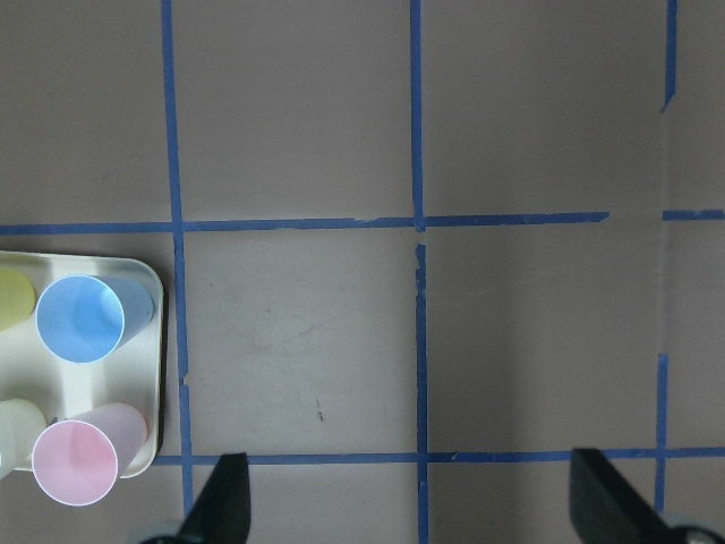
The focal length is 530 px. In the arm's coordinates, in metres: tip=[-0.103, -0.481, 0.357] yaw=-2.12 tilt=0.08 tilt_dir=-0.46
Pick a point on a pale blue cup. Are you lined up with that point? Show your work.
Pale blue cup: pixel (88, 316)
Going straight down, the gripper lands at: (384, 320)
Offset right in the picture ≈ -0.282 m
Offset up in the picture ≈ 0.012 m
Picture right, in the arm's axes = (cos(yaw), sin(yaw)) = (cos(-2.12), sin(-2.12)) = (-0.522, -0.853)
Picture up, in the arm's axes = (-sin(yaw), cos(yaw)) = (0.853, -0.522)
Move = offset right · picture right + offset up · picture up = -0.282 · (-0.522, -0.853) + 0.012 · (0.853, -0.522) = (0.157, 0.234) m
Target = tip + move = (-0.103, -0.481) + (0.157, 0.234) = (0.054, -0.247) m
Length of the move = √(0.157² + 0.234²) = 0.282 m
Lined up (within 0.02 m)? 0.282 ≥ 0.02, so no
